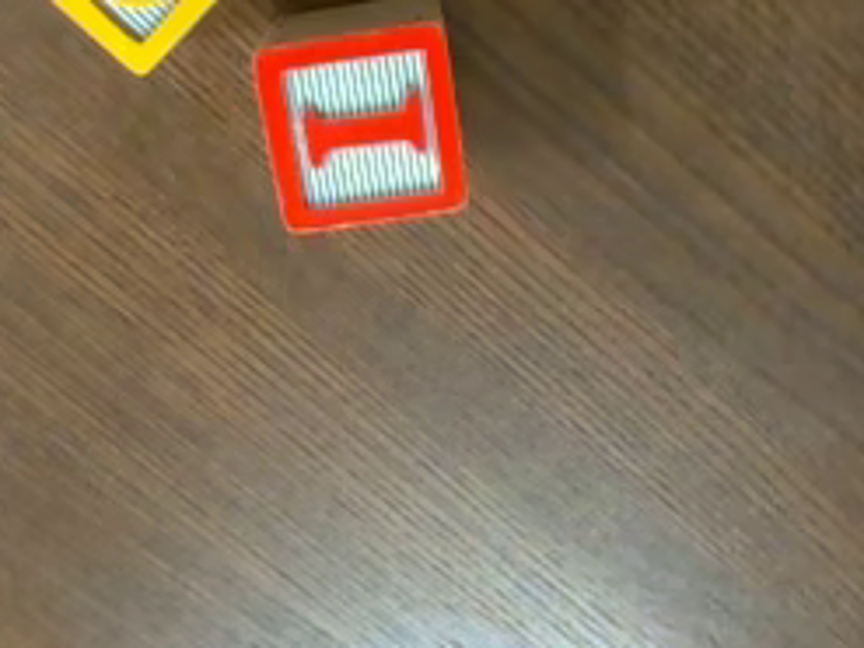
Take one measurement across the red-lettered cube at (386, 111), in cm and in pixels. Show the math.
Physical size: about 2.9 cm
Endpoints: (267, 130), (454, 101)
Size in pixels = sqrt((454 - 267)^2 + (130 - 101)^2) = 189 px
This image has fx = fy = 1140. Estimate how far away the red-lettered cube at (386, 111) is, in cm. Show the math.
Distance = focal length * physical size / size in pixels = 1140 * 2.9 / 189 = 17.5 cm
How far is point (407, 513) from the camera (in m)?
0.235
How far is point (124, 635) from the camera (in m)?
0.251
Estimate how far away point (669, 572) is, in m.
0.237
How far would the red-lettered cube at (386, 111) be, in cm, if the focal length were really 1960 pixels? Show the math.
Distance = focal length * physical size / size in pixels = 1960 * 2.9 / 189 = 30.1 cm
